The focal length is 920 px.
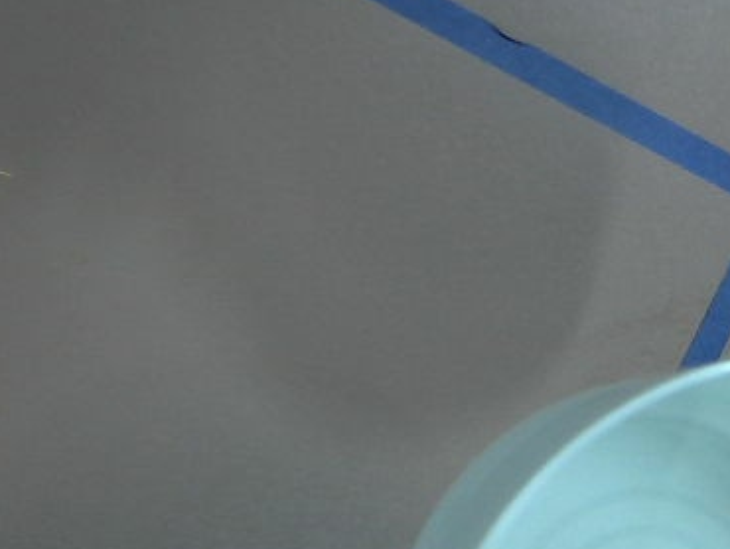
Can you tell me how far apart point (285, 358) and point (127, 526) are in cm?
6.0

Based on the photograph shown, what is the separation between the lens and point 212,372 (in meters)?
0.243

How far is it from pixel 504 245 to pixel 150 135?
99mm

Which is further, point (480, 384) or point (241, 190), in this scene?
point (480, 384)

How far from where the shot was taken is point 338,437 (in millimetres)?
252

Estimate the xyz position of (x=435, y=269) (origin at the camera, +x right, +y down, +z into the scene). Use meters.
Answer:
(0.019, -0.001, 0.250)

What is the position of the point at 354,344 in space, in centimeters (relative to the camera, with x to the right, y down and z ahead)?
(-0.3, 1.9, 24.9)

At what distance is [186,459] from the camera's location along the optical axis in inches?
9.65

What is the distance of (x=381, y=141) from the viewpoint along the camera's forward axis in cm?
24.1

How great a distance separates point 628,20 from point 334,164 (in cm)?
9.0

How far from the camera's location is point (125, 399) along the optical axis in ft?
0.786

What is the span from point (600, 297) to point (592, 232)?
18mm

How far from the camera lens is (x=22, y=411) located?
235 mm

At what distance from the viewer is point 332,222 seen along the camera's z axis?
24.3 cm

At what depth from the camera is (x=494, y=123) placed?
246 mm

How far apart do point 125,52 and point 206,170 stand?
36 mm

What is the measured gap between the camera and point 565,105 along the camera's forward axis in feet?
0.818

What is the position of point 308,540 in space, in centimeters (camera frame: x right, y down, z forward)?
(-1.5, 7.2, 25.4)

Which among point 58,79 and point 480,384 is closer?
point 58,79
